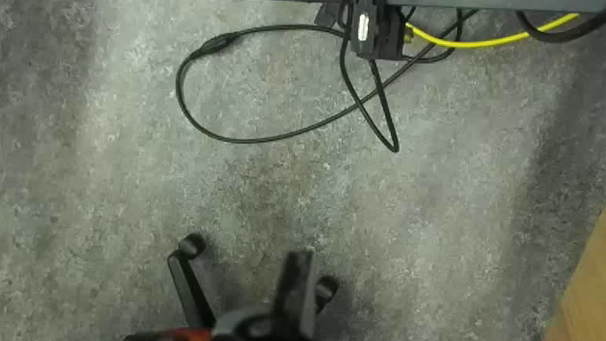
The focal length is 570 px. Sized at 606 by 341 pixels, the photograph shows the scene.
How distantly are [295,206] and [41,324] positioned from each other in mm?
886

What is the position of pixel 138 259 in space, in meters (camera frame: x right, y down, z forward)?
(-0.426, 0.234, 1.537)

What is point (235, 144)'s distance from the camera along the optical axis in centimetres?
137.4

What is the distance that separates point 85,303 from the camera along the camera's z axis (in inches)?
64.20

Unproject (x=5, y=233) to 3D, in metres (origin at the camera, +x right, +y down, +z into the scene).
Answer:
(-0.823, 0.178, 1.671)

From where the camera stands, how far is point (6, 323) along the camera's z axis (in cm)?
174.4

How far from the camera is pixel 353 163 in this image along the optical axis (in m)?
1.28

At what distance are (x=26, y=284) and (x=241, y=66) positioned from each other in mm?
921

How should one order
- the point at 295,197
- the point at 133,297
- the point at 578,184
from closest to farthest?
the point at 578,184 < the point at 295,197 < the point at 133,297

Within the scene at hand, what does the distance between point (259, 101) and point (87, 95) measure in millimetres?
460

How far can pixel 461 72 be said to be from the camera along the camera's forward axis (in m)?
1.17

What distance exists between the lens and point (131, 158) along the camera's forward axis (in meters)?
1.48

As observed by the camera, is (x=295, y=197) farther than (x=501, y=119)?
Yes

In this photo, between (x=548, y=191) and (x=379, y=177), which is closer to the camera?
(x=548, y=191)

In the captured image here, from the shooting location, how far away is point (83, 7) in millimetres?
1442

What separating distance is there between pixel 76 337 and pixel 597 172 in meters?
1.43

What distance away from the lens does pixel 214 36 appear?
1343 millimetres

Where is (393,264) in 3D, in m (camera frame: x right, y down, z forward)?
(0.207, 0.216, 1.295)

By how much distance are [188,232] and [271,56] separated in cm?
49.2

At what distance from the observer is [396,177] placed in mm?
1256

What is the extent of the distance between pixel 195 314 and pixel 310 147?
467mm

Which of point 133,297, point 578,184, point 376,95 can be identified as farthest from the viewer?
point 133,297

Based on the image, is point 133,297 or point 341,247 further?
point 133,297
